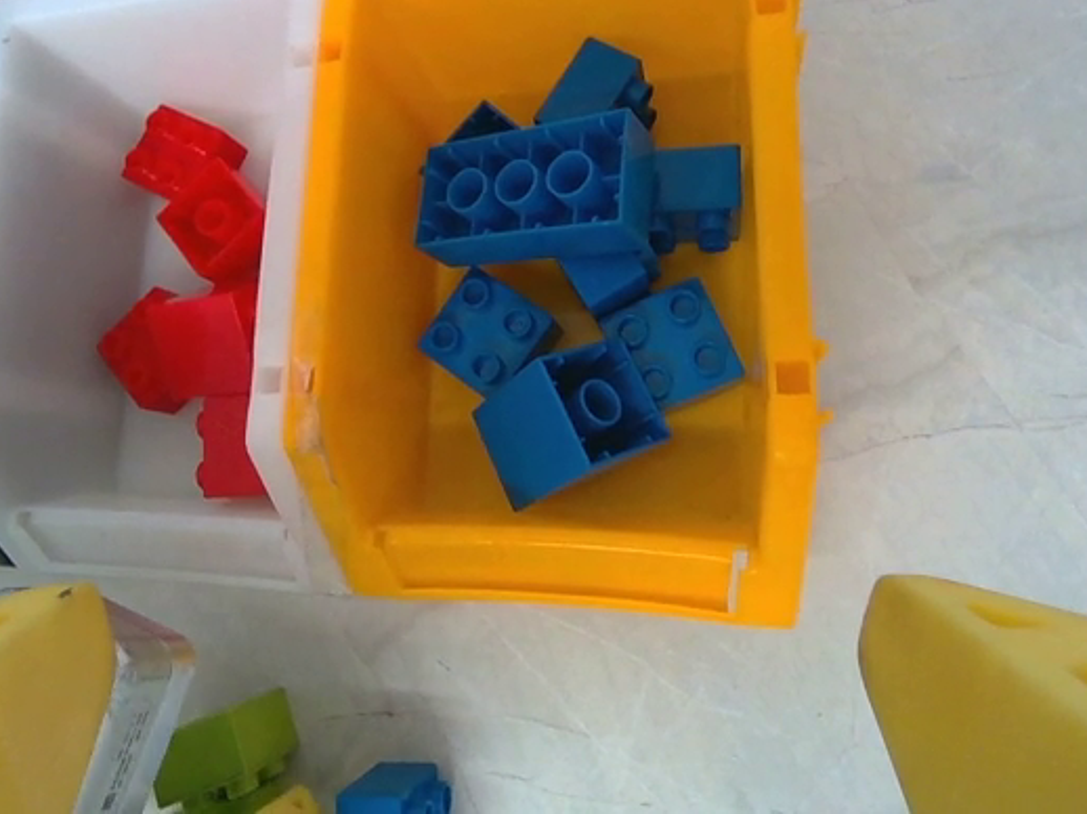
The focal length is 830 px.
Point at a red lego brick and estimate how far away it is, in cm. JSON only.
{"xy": [179, 143], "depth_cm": 29.8}
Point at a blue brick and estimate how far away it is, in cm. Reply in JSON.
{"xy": [576, 414], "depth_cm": 21.9}
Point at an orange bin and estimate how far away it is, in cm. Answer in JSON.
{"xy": [445, 17], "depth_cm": 24.3}
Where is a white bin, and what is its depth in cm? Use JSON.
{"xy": [76, 479], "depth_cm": 28.1}
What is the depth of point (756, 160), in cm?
18.4
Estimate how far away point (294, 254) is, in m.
0.21
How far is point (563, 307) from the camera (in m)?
0.26
